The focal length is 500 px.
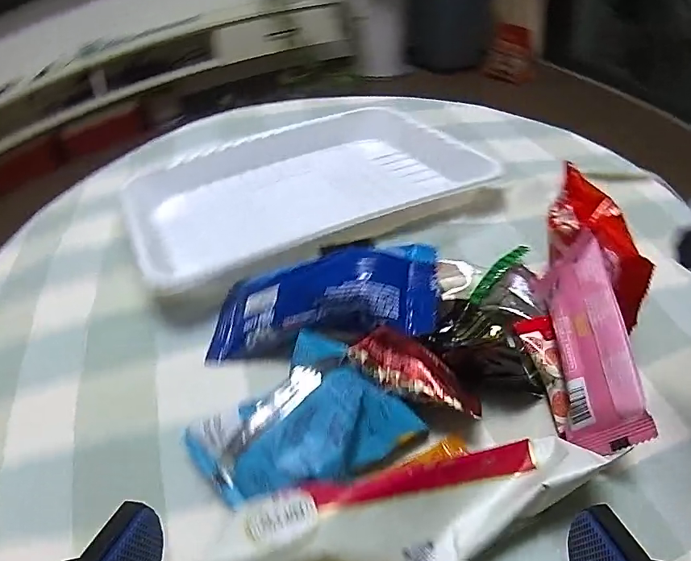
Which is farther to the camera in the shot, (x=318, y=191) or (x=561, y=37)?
(x=561, y=37)

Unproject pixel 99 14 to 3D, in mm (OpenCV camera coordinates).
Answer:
(-1120, -1283, 1877)

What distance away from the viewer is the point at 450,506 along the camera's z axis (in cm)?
19.3

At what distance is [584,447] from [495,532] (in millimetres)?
72

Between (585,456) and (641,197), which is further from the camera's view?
(641,197)

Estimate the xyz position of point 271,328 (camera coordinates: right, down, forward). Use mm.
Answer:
(-46, 29, 309)

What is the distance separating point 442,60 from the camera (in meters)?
2.422

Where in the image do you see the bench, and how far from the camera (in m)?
(57, 367), 0.320 m

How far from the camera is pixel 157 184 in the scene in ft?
1.580

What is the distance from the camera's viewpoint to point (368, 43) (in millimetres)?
2368

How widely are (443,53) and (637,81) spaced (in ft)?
3.726

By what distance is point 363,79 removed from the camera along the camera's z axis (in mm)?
2489

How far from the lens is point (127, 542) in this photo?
8.1 cm

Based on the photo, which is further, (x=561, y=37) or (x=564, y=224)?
(x=561, y=37)

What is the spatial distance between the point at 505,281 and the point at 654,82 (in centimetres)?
278.0

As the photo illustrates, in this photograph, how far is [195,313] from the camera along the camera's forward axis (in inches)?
14.22

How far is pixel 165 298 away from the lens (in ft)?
1.237

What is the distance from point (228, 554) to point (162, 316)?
0.232 m
